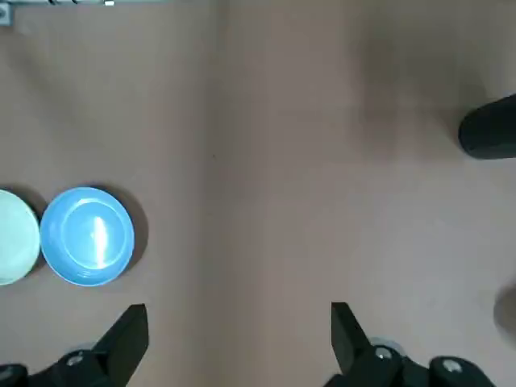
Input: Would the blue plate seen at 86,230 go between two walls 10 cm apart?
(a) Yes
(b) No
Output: (b)
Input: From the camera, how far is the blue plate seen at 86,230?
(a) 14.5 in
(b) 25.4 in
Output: (b)
